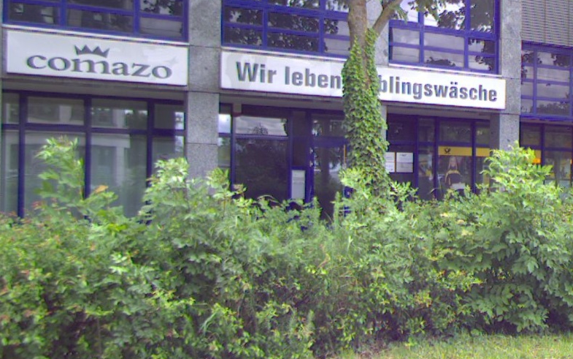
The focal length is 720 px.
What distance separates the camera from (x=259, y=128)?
18.2 meters

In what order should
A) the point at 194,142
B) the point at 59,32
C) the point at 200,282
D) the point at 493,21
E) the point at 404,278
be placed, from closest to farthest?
the point at 200,282
the point at 404,278
the point at 59,32
the point at 194,142
the point at 493,21

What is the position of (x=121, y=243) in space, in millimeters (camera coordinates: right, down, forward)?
(-1108, 422, 5404)

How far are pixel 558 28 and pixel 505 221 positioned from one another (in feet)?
46.6

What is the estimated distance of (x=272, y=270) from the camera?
18.2 ft

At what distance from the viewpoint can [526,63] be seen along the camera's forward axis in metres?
18.2

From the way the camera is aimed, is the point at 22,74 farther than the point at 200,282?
Yes

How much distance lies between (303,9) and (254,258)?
11159 millimetres

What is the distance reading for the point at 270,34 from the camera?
15.6m

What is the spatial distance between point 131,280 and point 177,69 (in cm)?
1014

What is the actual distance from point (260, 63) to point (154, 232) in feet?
33.2

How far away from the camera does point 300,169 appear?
18.5 meters

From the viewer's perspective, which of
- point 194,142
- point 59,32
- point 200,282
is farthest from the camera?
point 194,142

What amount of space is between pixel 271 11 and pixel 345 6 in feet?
14.1

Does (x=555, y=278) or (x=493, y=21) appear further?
(x=493, y=21)

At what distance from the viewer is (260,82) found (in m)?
15.2

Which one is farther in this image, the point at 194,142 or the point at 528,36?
the point at 528,36

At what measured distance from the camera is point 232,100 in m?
17.9

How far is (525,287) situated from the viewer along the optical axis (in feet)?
20.1

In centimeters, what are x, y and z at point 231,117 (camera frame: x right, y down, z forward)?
(-124, -144, 1799)

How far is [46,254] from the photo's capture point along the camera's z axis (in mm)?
4906

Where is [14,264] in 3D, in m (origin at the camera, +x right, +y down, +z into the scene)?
(-1.59, 0.49, 4.84)

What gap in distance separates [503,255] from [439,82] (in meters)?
10.9
